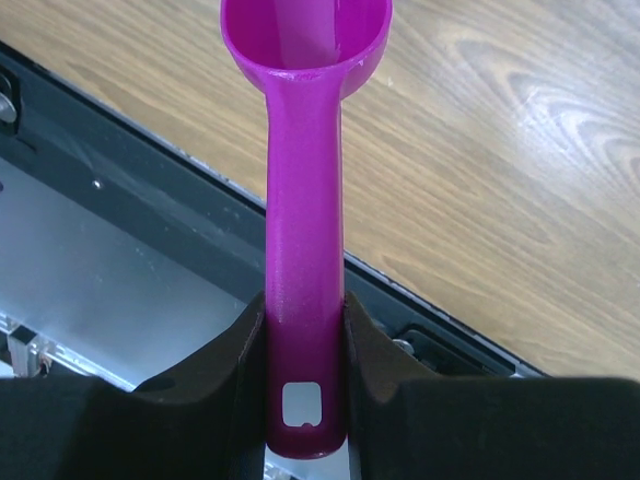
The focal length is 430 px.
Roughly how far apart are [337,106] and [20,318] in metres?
0.765

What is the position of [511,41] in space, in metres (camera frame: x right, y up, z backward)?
(0.106, 0.110, -0.234)

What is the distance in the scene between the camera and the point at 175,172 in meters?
0.381

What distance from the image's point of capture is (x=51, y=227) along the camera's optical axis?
0.494m

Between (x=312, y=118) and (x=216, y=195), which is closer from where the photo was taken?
(x=312, y=118)

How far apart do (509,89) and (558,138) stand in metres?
0.044

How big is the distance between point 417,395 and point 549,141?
0.269 meters

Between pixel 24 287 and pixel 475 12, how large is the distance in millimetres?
663

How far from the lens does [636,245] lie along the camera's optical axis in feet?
0.939

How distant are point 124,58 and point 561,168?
317 millimetres

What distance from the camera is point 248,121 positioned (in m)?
0.322

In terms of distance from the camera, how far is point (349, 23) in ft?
0.512

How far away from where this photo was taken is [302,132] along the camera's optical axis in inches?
4.96

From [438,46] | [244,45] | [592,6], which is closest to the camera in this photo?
[244,45]

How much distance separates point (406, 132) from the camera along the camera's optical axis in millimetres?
288

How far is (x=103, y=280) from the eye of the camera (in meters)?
0.530

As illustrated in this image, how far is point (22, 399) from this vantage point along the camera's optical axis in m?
0.033

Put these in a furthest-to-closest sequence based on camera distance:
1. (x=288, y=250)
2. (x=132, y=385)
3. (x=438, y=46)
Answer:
(x=132, y=385), (x=438, y=46), (x=288, y=250)

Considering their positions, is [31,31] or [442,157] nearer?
[442,157]

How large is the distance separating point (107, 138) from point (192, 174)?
82 mm

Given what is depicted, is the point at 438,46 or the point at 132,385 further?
the point at 132,385

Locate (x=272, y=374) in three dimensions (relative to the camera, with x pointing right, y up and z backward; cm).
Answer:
(-1.3, -3.7, -11.6)

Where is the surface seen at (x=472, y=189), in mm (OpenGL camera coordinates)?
(107, 35, -299)
